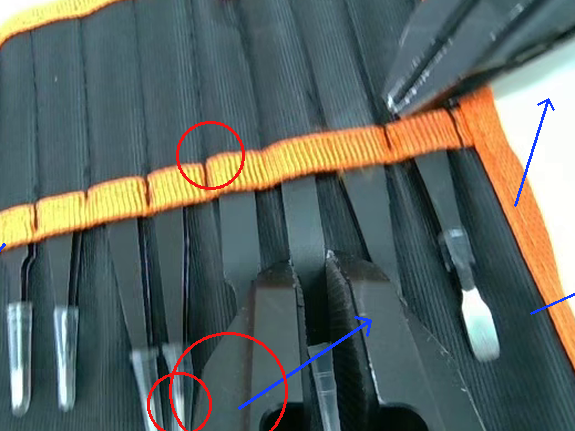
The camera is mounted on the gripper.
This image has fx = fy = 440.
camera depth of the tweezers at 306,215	10.8cm
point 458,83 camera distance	9.9cm
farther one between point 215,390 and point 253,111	point 253,111
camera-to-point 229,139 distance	11.5cm
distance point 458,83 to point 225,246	6.6cm
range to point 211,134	11.7cm
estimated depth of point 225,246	10.8cm
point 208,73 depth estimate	12.4cm
